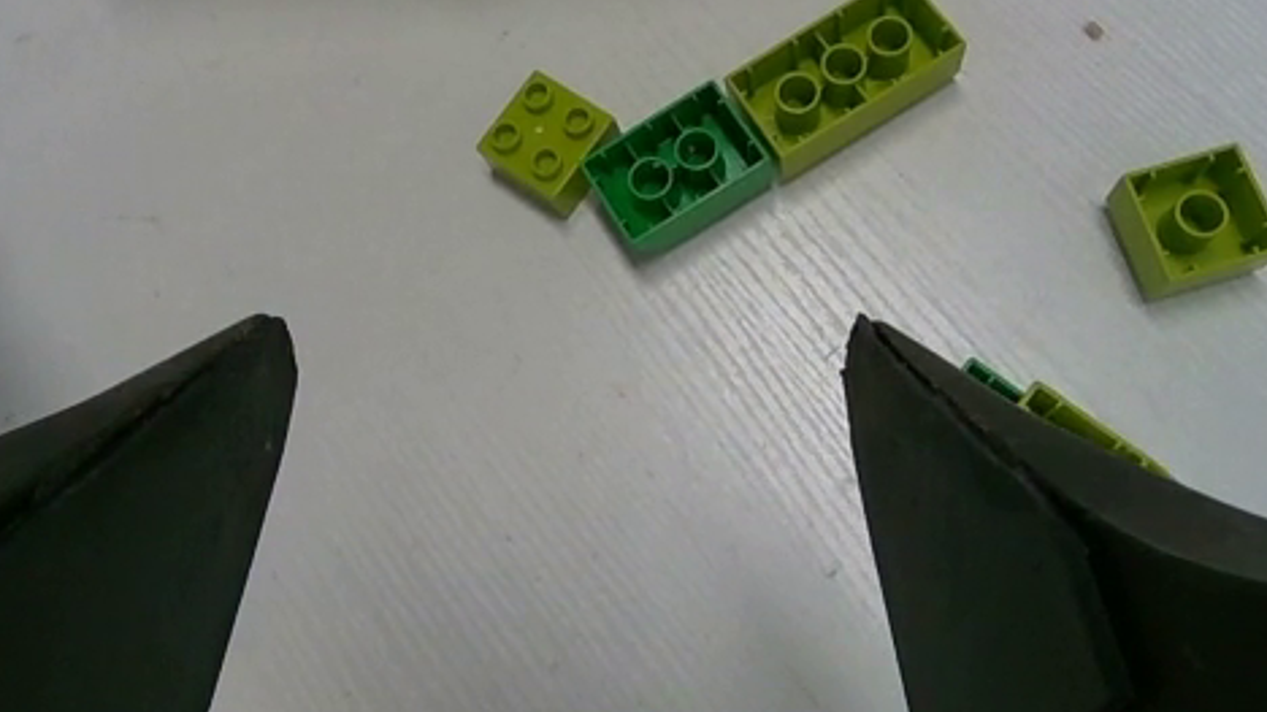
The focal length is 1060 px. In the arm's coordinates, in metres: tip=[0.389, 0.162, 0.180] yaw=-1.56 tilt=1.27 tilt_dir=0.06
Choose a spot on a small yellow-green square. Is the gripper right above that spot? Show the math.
Small yellow-green square: pixel (548, 142)
Going straight down, the gripper lands at: (681, 495)
Error right in the image ≈ -0.037 m
Error up in the image ≈ 0.102 m
Image right, in the arm's axes = (cos(yaw), sin(yaw)) = (cos(-1.56), sin(-1.56)) = (0.011, -1.000)
Image up, in the arm's axes = (-sin(yaw), cos(yaw)) = (1.000, 0.011)
Move = error right × image right + error up × image up = -0.037 × (0.011, -1.000) + 0.102 × (1.000, 0.011) = (0.102, 0.038) m
Goal = tip + move = (0.389, 0.162) + (0.102, 0.038) = (0.491, 0.200) m
Length of the move = √(0.102² + 0.038²) = 0.109 m
Lined up (within 0.02 m)? 0.109 ≥ 0.02, so no
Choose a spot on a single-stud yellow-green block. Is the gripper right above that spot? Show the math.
Single-stud yellow-green block: pixel (1192, 223)
Going straight down, the gripper lands at: (681, 495)
Error right in the image ≈ 0.144 m
Error up in the image ≈ 0.069 m
Image right, in the arm's axes = (cos(yaw), sin(yaw)) = (cos(-1.56), sin(-1.56)) = (0.011, -1.000)
Image up, in the arm's axes = (-sin(yaw), cos(yaw)) = (1.000, 0.011)
Move = error right × image right + error up × image up = 0.144 × (0.011, -1.000) + 0.069 × (1.000, 0.011) = (0.071, -0.143) m
Goal = tip + move = (0.389, 0.162) + (0.071, -0.143) = (0.460, 0.019) m
Length of the move = √(0.071² + (-0.143)²) = 0.160 m
Lined up (within 0.02 m)? 0.160 ≥ 0.02, so no
